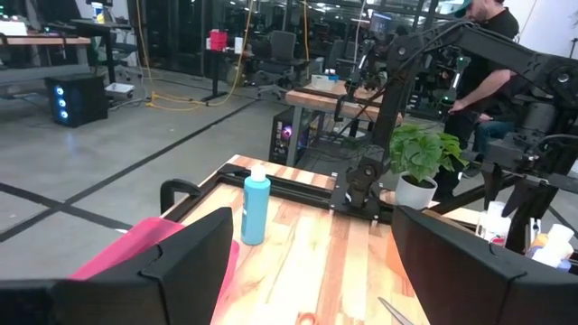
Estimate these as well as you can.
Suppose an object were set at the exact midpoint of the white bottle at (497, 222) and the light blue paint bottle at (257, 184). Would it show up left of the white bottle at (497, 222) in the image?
Yes
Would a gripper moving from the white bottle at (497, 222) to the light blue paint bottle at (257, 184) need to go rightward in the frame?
No
